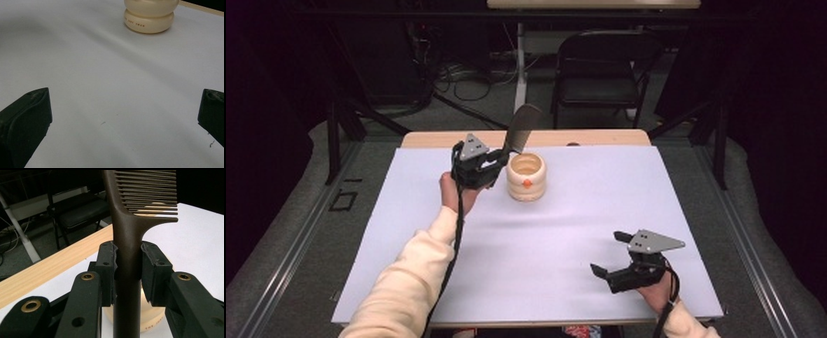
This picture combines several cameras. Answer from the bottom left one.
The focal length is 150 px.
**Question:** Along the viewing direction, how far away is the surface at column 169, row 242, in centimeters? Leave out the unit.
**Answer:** 36.9

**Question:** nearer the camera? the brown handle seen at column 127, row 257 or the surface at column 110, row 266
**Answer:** surface at column 110, row 266

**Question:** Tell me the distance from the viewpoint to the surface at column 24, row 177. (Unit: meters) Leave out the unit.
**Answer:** 1.465

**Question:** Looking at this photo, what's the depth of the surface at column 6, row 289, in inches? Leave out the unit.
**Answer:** 13.4

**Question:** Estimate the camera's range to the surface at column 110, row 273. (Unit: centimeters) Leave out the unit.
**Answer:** 7.8

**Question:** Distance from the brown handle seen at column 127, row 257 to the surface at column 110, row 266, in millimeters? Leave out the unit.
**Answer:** 25

